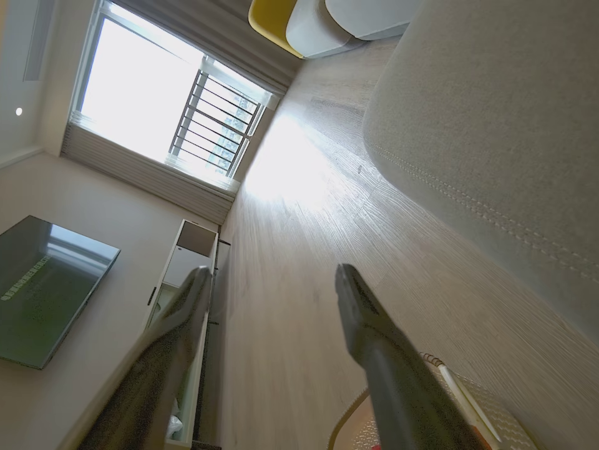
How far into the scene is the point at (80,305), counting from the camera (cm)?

about 172.9 cm

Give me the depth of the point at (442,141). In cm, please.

about 27.5 cm

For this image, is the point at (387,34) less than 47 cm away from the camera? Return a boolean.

false

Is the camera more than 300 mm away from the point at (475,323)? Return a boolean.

true

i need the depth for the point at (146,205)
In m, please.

about 3.213 m

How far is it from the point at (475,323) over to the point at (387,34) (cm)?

about 104.8 cm

